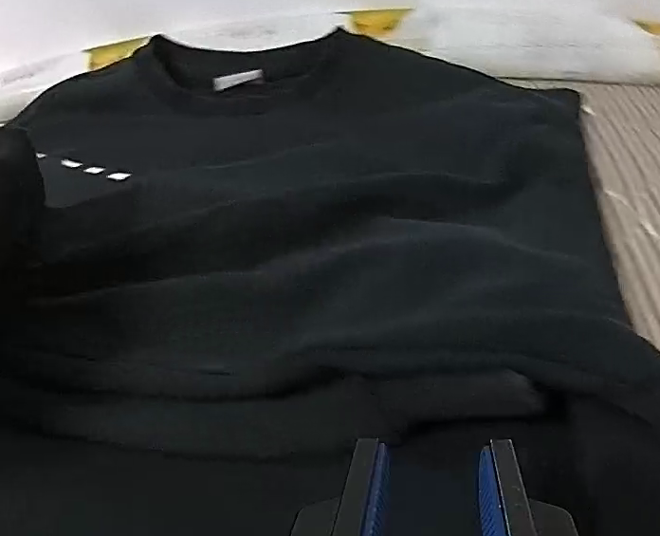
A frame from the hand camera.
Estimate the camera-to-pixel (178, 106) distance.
around 447 mm
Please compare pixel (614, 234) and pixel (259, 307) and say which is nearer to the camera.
pixel (259, 307)
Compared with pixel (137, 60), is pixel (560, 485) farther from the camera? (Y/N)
N
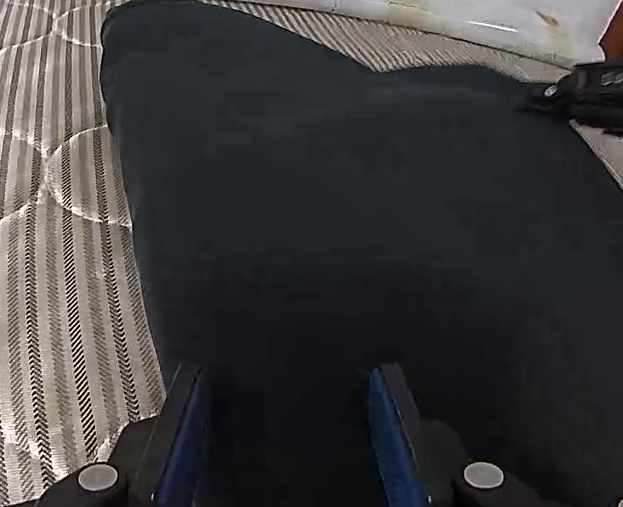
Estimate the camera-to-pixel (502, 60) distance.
around 512 mm
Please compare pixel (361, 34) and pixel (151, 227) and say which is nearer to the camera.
pixel (151, 227)
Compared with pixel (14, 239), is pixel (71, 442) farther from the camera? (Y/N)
N
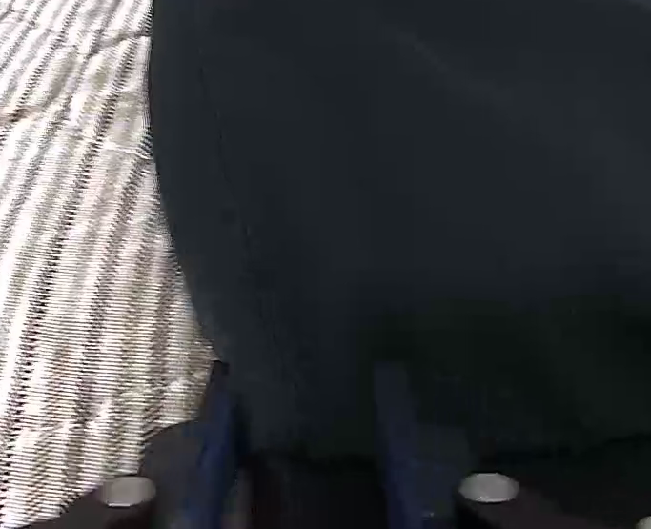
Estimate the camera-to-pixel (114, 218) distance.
around 148 mm
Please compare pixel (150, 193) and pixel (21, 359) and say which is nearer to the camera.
pixel (21, 359)
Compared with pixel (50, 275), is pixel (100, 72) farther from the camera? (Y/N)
Y
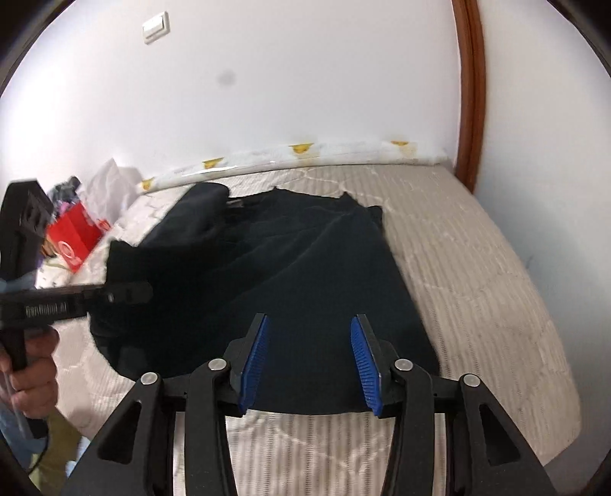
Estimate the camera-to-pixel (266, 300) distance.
around 250 mm
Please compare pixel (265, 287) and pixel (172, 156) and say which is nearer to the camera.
pixel (265, 287)
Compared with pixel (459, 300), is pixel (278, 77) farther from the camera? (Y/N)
Y
